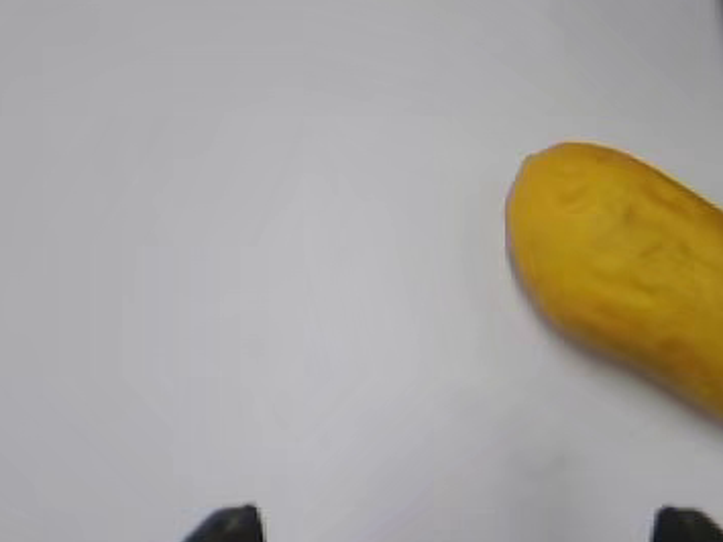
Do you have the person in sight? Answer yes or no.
no
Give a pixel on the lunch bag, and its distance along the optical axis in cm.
I can't find the lunch bag in this picture.
At which pixel can you see a yellow-orange mango, and how far away, in cm?
<662, 286>, 32.3 cm
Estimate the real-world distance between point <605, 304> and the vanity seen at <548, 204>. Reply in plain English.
This photo doesn't show any vanity.
